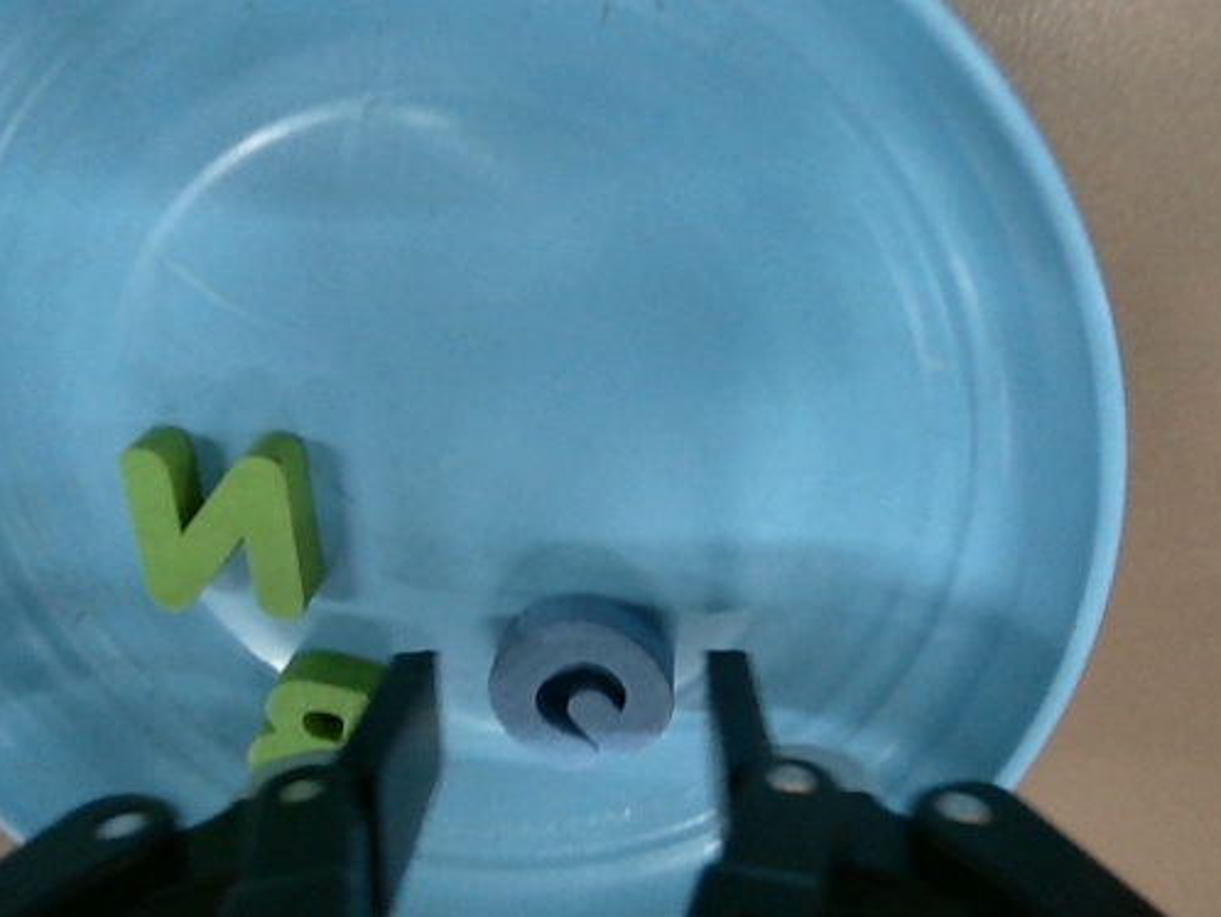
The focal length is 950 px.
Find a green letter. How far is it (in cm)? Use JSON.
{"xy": [263, 508], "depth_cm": 15.3}
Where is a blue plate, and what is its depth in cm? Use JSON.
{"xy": [454, 123], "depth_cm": 13.8}
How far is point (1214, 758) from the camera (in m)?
0.168
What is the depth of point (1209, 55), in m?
0.130
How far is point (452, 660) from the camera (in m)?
0.169
